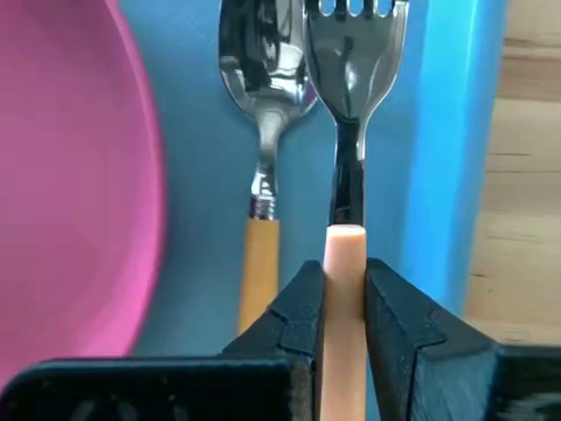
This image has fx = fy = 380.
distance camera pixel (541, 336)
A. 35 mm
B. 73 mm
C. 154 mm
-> C
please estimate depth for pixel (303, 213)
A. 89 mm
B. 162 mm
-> B
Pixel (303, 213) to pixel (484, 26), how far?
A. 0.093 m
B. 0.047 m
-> A
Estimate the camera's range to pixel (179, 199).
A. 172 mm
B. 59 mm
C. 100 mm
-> A
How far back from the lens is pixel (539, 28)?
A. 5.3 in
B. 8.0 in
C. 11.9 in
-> A
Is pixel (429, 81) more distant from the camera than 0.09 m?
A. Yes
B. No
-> A
